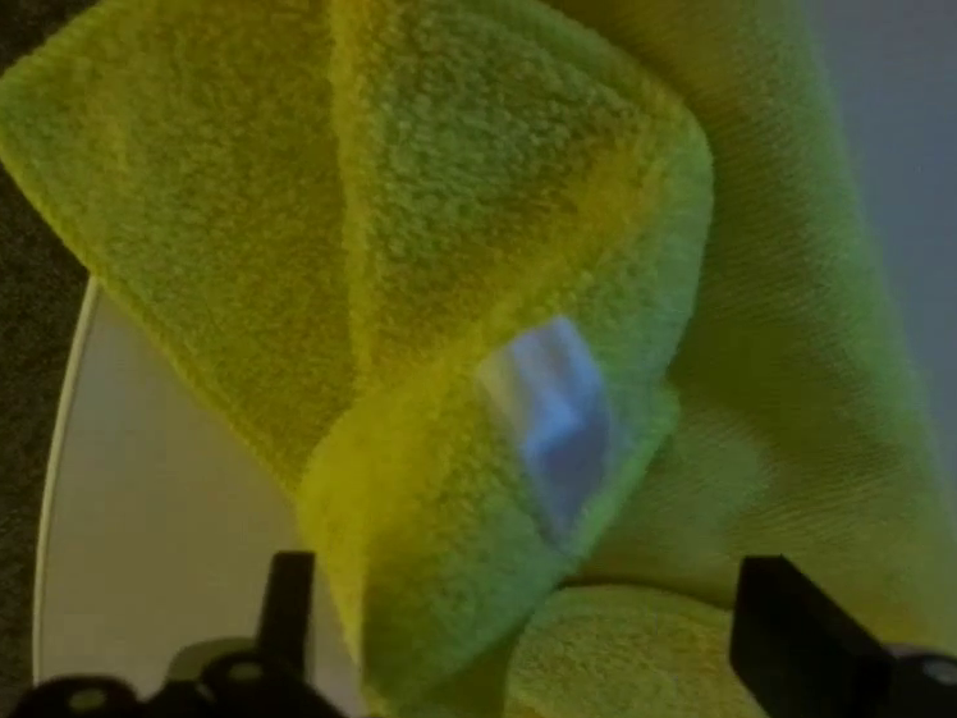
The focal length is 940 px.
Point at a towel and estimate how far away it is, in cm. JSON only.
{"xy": [506, 191], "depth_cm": 17.0}
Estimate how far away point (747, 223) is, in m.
0.177
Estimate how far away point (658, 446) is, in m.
0.207
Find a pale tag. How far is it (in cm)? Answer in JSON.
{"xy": [555, 422], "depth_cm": 17.3}
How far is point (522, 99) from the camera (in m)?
0.162
